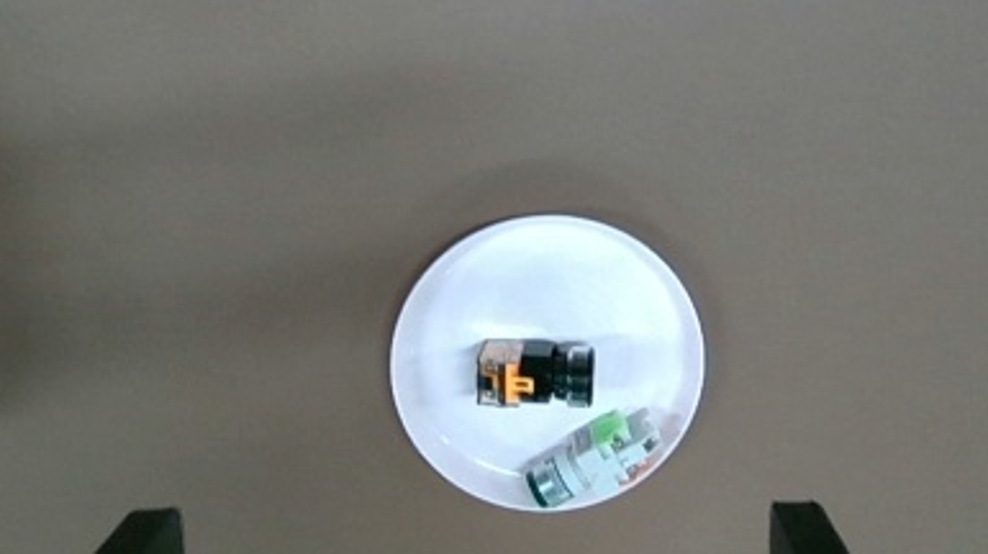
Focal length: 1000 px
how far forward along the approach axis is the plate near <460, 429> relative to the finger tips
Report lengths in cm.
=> 41.8
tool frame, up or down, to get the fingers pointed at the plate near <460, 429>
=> down
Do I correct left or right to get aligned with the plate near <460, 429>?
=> left
